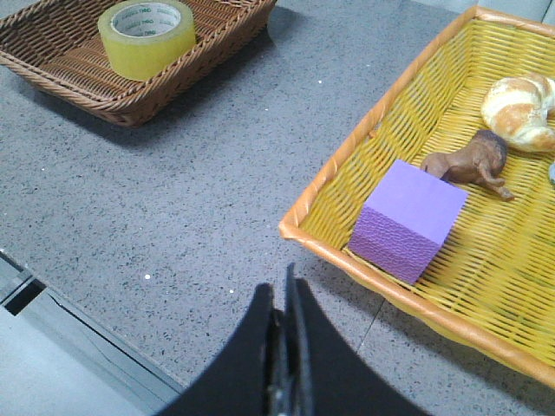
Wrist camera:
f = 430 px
what depth is the spot at pixel (254, 316) at
Round it.
It's roughly 9 centimeters from the lens.
In terms of distance to the camera, which is greater: the spot at pixel (163, 192) or the spot at pixel (314, 191)?
the spot at pixel (163, 192)
The spot at pixel (210, 234) is how far from the camera? Round it.
It's about 39 centimeters away.
Estimate depth: the spot at pixel (358, 314). Round it.
I'd say 34 centimeters.
Estimate the camera's range to the spot at pixel (303, 208). Round it.
32 centimeters or so.
Compute the depth of the spot at pixel (444, 20) in camera coordinates. Round it.
The depth is 63 centimeters.
